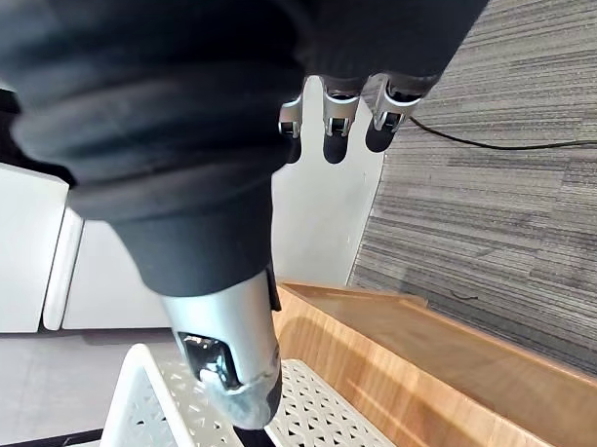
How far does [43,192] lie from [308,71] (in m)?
0.402

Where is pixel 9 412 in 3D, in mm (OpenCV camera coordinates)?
(-257, 168, 241)

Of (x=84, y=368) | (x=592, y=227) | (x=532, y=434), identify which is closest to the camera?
(x=532, y=434)

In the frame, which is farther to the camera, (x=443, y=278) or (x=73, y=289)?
(x=443, y=278)

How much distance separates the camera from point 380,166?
779 millimetres

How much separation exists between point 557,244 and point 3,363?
0.771 m

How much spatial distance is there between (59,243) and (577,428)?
0.533m

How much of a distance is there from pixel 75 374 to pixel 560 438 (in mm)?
442

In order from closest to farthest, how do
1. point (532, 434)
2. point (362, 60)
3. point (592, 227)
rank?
point (362, 60), point (532, 434), point (592, 227)

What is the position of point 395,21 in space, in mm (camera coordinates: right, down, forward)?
(22, -45, 68)

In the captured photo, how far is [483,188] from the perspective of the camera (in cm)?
59.1

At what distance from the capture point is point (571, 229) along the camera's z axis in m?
0.478

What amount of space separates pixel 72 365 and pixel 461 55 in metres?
0.905

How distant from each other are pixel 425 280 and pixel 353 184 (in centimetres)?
27.2

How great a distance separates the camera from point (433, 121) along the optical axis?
2.301ft

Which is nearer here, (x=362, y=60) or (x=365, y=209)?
(x=362, y=60)

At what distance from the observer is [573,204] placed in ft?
1.586

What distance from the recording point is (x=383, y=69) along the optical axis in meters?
0.090

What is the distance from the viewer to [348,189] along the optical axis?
0.701 metres

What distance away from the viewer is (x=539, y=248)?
0.503m

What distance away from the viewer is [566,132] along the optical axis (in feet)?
1.676

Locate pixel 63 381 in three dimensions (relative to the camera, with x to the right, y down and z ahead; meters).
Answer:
(-0.252, 0.170, 0.300)

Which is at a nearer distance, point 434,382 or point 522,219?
point 434,382
